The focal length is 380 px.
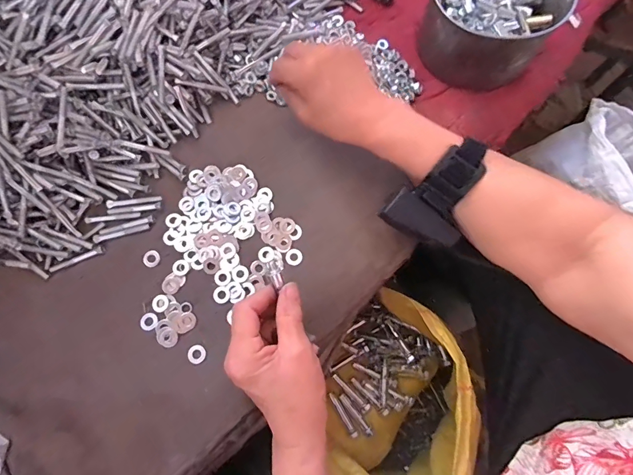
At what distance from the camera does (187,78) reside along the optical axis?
412mm

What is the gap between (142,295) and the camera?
36.5cm

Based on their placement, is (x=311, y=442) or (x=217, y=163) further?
(x=217, y=163)

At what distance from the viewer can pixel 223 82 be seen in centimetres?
42.8

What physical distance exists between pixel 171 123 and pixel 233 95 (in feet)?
0.26

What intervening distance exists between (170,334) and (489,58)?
0.46 metres

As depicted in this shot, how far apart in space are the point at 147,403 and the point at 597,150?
0.58 m

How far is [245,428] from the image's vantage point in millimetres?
337

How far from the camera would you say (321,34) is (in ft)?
1.48

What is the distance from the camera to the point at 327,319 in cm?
37.4

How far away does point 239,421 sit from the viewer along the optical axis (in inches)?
13.20

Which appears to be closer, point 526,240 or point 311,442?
point 311,442

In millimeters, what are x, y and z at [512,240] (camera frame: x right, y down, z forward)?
(168, 2, 342)

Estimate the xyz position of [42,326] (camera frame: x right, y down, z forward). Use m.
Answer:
(-0.267, 0.087, 0.352)

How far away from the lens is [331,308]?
378mm

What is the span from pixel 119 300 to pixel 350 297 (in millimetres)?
229

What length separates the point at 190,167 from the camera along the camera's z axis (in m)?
0.41

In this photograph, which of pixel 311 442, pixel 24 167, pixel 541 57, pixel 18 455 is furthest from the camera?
pixel 541 57

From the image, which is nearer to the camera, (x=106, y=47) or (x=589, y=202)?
(x=589, y=202)

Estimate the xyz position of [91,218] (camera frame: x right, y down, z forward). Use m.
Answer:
(-0.236, -0.020, 0.382)

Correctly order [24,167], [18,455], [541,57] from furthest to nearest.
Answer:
1. [541,57]
2. [24,167]
3. [18,455]

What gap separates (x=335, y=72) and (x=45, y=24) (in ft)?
0.96

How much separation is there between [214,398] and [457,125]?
0.38 meters
